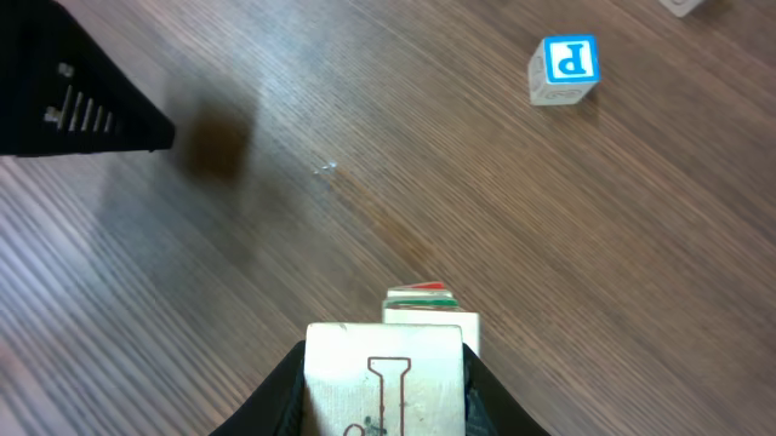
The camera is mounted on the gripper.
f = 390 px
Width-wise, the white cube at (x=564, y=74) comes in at 3.9 centimeters.
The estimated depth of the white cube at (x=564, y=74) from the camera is 22.6 centimeters.
